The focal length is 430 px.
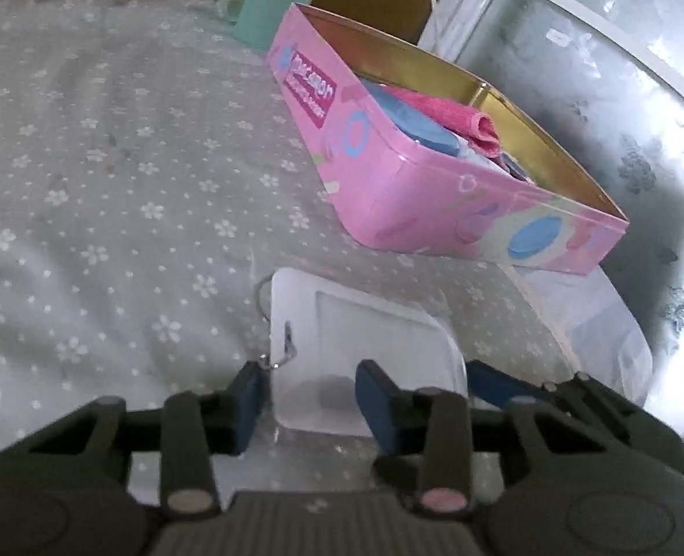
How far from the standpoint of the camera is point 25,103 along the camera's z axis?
0.203m

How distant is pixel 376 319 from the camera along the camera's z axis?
0.200m

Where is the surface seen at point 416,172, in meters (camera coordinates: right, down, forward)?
(0.039, -0.054, 0.213)

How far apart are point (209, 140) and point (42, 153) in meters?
0.107

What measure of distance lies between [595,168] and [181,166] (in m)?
0.511

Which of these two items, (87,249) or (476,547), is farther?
(87,249)

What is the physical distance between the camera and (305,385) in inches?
6.38

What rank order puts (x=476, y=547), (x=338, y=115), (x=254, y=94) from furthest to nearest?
(x=254, y=94) > (x=338, y=115) > (x=476, y=547)

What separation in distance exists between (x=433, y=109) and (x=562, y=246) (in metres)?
0.154

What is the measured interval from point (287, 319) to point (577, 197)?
0.377 meters

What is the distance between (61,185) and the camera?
6.88 inches

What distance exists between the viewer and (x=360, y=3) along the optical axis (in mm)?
507

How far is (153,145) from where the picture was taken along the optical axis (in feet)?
0.743

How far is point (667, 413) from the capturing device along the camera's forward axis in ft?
1.450

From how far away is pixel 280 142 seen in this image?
11.31 inches

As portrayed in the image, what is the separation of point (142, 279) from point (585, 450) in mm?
164

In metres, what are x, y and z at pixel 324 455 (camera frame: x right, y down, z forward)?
(-0.006, 0.066, 0.150)

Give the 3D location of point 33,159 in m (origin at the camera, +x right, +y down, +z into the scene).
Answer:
(-0.161, -0.062, 0.177)

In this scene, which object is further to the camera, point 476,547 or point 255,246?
point 255,246

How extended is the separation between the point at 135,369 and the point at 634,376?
1.317 feet

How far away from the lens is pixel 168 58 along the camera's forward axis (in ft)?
1.063

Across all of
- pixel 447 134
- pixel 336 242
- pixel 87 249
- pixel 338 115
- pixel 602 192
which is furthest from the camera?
pixel 602 192

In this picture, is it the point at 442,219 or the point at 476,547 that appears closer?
the point at 476,547
